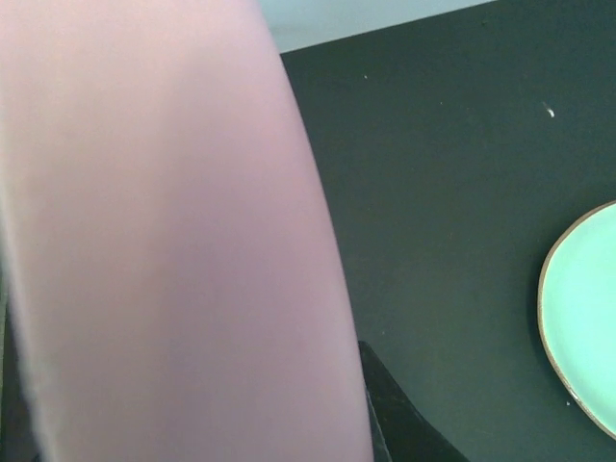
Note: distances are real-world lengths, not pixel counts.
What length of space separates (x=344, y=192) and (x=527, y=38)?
0.242 meters

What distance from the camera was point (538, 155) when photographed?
1.103 ft

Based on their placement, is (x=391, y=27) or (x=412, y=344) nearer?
(x=412, y=344)

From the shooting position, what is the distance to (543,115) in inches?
13.63

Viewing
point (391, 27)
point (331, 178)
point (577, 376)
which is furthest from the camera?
point (391, 27)

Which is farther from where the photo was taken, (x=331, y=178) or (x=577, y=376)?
(x=331, y=178)

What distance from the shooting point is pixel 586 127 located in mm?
336

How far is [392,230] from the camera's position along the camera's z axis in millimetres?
339

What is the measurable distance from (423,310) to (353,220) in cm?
9.9

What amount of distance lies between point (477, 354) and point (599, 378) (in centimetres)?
8.2

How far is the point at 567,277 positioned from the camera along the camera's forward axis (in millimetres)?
294

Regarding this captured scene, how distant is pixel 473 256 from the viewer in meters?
0.321

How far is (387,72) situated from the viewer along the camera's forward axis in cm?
38.7

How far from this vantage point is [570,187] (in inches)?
12.74

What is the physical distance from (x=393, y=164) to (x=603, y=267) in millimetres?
189

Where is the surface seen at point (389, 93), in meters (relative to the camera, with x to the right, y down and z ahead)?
(0.086, -0.140, 0.380)

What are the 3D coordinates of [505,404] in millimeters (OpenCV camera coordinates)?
(154, 132, 285)
